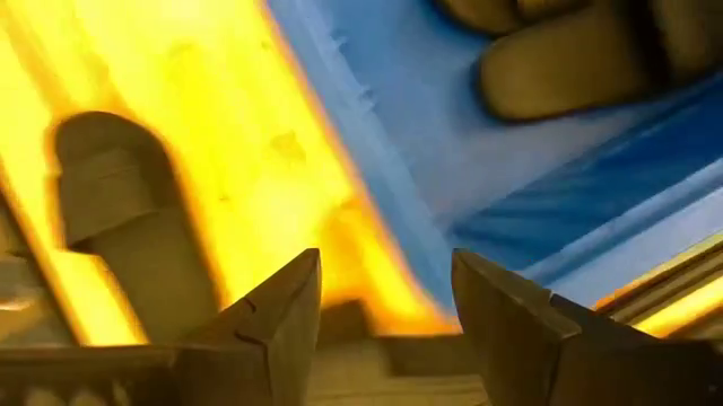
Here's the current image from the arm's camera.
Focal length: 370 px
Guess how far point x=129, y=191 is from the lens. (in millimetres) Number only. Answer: 300
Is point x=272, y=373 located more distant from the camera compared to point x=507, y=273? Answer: No.
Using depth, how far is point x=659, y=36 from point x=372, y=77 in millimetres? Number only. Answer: 243
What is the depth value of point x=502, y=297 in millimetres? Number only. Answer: 78
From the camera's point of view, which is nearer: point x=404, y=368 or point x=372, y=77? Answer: point x=404, y=368
